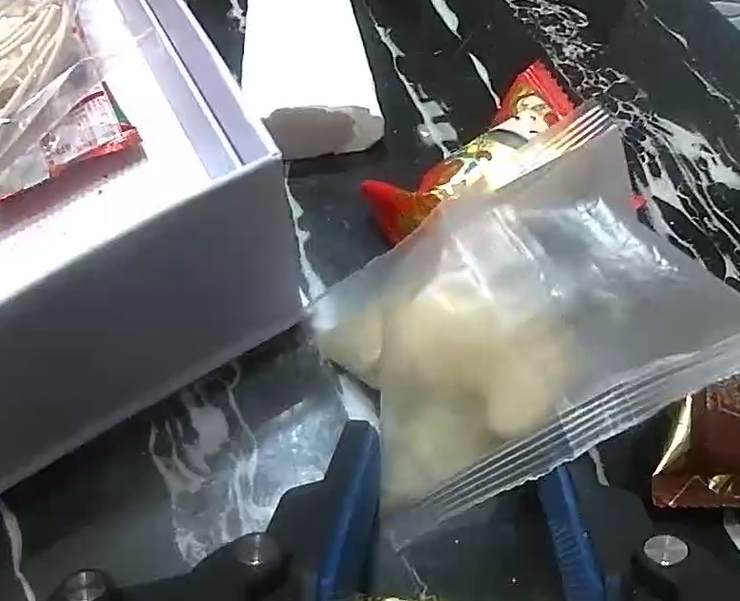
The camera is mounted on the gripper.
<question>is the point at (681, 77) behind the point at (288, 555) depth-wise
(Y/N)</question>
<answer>Y</answer>
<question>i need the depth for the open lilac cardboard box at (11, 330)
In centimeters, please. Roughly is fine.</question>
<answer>9 cm</answer>
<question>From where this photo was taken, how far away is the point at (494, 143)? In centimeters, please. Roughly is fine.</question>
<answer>14 cm</answer>
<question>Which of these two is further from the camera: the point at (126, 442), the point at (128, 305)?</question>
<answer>the point at (126, 442)</answer>
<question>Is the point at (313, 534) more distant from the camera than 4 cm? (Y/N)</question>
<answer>Y</answer>
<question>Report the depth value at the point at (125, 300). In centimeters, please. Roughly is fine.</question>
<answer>11 cm</answer>
